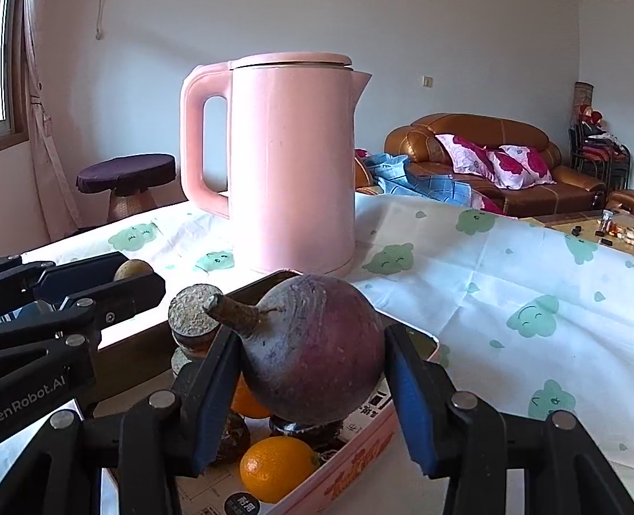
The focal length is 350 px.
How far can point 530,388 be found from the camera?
22.2 centimetres

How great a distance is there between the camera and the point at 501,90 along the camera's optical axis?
2829 millimetres

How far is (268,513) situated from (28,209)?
2272mm

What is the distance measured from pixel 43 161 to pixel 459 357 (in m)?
2.349

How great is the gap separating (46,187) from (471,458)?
240.1 centimetres

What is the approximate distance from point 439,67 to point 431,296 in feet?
9.583

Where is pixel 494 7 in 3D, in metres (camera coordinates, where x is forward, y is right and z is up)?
(2.443, 1.747, 2.400)

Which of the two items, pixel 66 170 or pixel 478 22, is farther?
pixel 478 22

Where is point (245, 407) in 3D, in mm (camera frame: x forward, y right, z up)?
(181, -39, -84)

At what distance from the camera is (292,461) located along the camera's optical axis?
149mm

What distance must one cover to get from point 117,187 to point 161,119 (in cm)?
71.1

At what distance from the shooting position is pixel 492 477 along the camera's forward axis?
52 mm

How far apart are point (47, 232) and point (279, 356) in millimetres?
2405

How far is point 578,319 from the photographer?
0.918 feet

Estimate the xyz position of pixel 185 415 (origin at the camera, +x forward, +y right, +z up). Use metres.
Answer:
(0.074, -0.031, -0.038)

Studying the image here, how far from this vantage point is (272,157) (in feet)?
1.016

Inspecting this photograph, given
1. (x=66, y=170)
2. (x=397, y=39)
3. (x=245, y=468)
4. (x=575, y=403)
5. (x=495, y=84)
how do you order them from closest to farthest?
(x=245, y=468) → (x=575, y=403) → (x=66, y=170) → (x=397, y=39) → (x=495, y=84)

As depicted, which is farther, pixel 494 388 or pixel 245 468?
pixel 494 388

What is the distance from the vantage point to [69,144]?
6.220 ft

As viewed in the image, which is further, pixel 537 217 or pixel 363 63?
pixel 363 63

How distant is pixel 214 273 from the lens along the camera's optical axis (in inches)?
14.79

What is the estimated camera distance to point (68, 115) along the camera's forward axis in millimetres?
1813

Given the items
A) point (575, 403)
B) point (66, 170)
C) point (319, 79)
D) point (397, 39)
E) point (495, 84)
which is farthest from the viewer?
point (495, 84)
